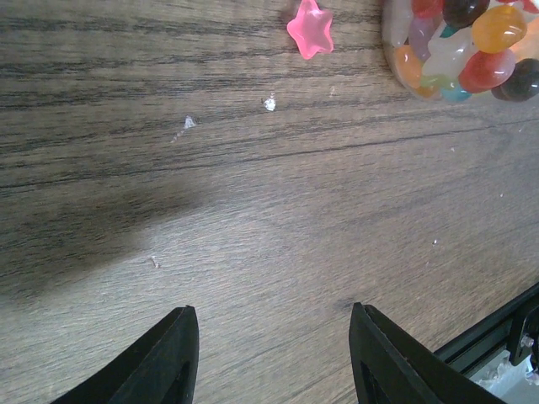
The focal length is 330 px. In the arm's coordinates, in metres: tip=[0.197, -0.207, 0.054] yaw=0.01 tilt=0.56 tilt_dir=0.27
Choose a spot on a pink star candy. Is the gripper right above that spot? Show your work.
Pink star candy: at (307, 29)
Spot straight below the gripper: (212, 260)
Offset right in the picture ≈ 0.041 m
Offset up in the picture ≈ 0.088 m
Picture right, in the arm's axes = (cos(yaw), sin(yaw)) = (cos(0.01), sin(0.01)) = (1.000, 0.010)
Picture up, in the arm's axes = (-sin(yaw), cos(yaw)) = (-0.010, 1.000)
Move = offset right × picture right + offset up × picture up = 0.041 × (1.000, 0.010) + 0.088 × (-0.010, 1.000) = (0.040, 0.088) m
Target = tip + move = (0.197, -0.207) + (0.040, 0.088) = (0.237, -0.119) m
Distance to move = √(0.040² + 0.088²) = 0.097 m
Lined up (within 0.02 m)? 0.097 ≥ 0.02, so no
